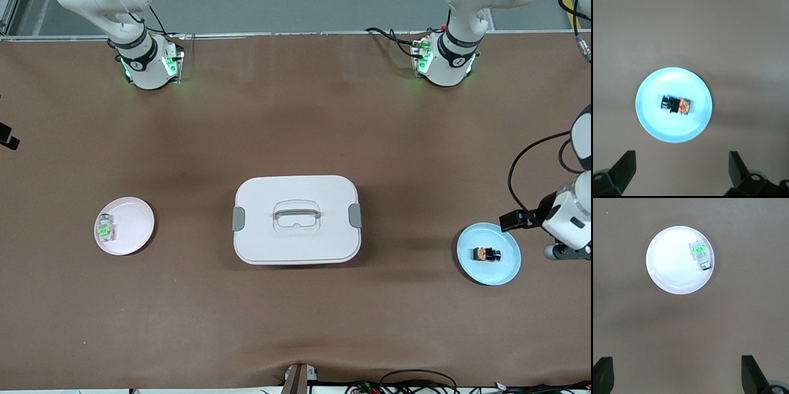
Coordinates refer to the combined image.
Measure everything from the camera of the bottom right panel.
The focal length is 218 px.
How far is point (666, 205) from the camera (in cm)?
57.6
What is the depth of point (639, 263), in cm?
60.7
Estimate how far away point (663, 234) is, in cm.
58.0
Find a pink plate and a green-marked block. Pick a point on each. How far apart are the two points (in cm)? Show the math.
Pink plate: pixel (671, 269), depth ≈ 60.3 cm
Green-marked block: pixel (700, 254), depth ≈ 56.8 cm
Difference across the image ≈ 8.7 cm
Depth difference = 60.3 − 56.8 = 3.5 cm
Distance = √(difference across the image² + depth difference²) = √(8.7² + 3.5²) = 9.4 cm
